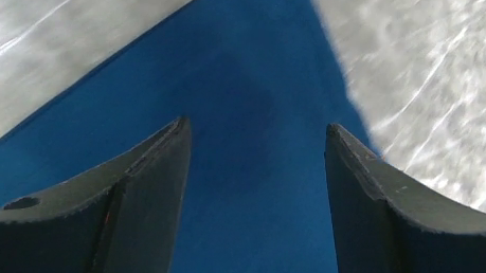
Is the blue cloth at 244,62 less than 3 cm from the gripper's fingertips? (Y/N) N
